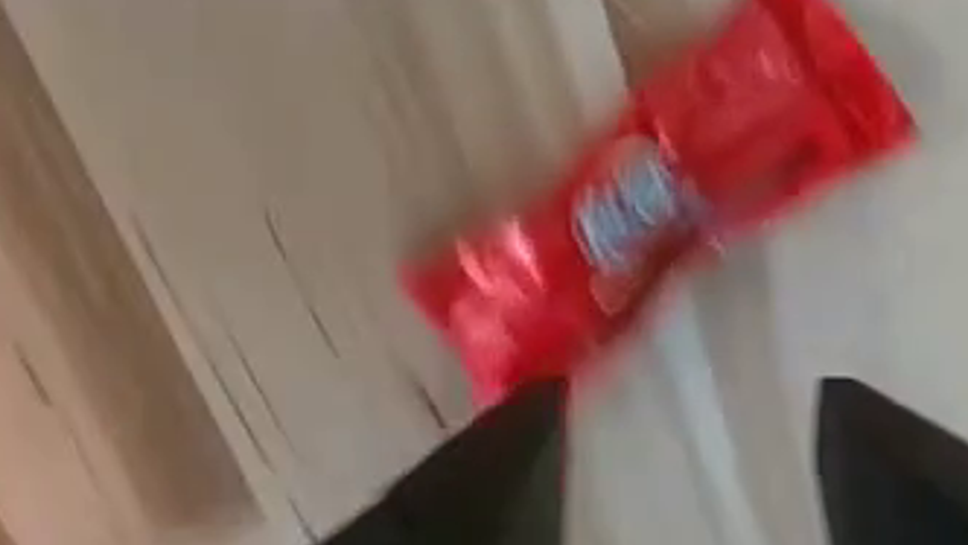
Prompt: Given the gripper's current pointing direction, how far ahead of the fingertips is the red-wrapped candy near column 657, row 208? Answer in centimeters.
Response: In the gripper's forward direction, the gap from the tips to the red-wrapped candy near column 657, row 208 measures 5.4 centimeters.

Prompt: lateral/vertical alignment correction for the red-wrapped candy near column 657, row 208
Answer in centimeters.
Response: The end effector points straight at the red-wrapped candy near column 657, row 208 after shifting 0.4 centimeters to the left and 1.0 centimeters up.

